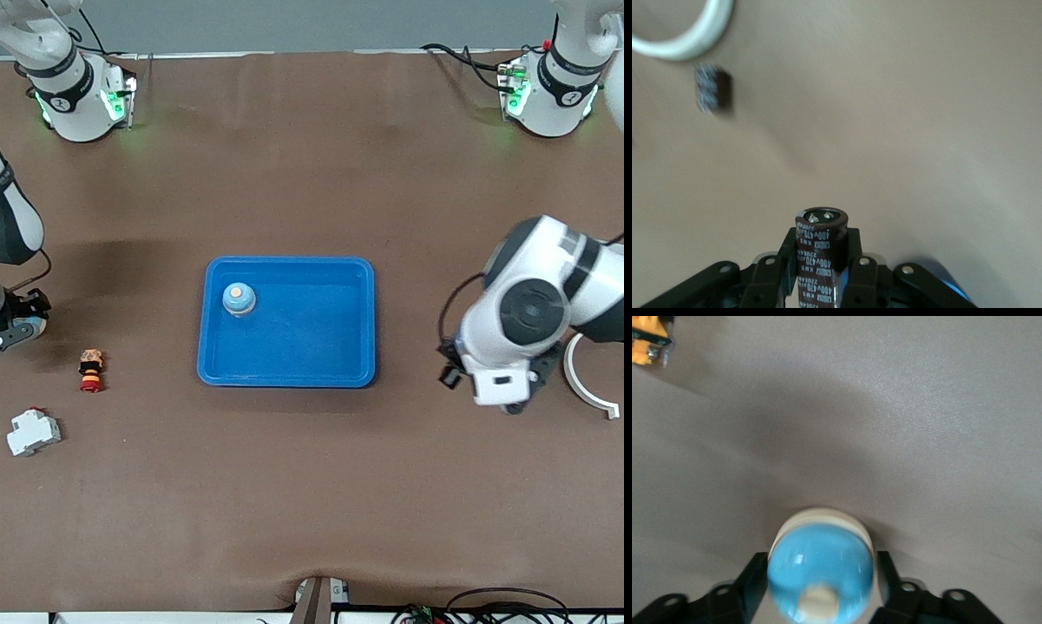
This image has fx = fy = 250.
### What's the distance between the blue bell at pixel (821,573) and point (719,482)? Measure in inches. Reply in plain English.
3.2 inches

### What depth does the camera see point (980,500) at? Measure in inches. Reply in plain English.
Roughly 5.8 inches.

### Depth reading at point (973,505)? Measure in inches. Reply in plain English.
Depth: 5.8 inches.

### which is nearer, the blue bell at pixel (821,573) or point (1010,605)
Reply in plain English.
Going with the blue bell at pixel (821,573).

